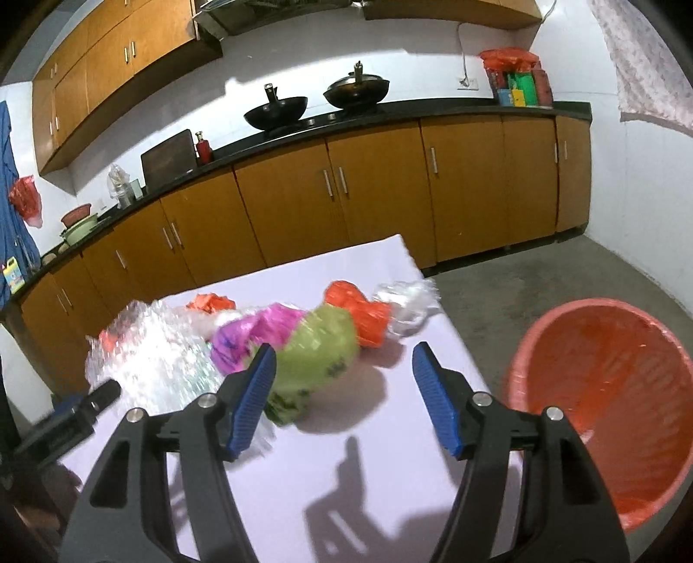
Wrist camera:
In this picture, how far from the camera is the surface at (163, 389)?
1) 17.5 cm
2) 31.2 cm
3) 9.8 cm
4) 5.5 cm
1
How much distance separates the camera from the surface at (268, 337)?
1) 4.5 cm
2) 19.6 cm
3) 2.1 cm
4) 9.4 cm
2
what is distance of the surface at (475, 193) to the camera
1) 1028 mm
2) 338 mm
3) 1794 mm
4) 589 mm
1
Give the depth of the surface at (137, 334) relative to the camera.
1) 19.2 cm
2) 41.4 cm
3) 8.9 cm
1
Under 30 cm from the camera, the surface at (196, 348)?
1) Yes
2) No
1
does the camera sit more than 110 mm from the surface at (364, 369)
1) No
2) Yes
2
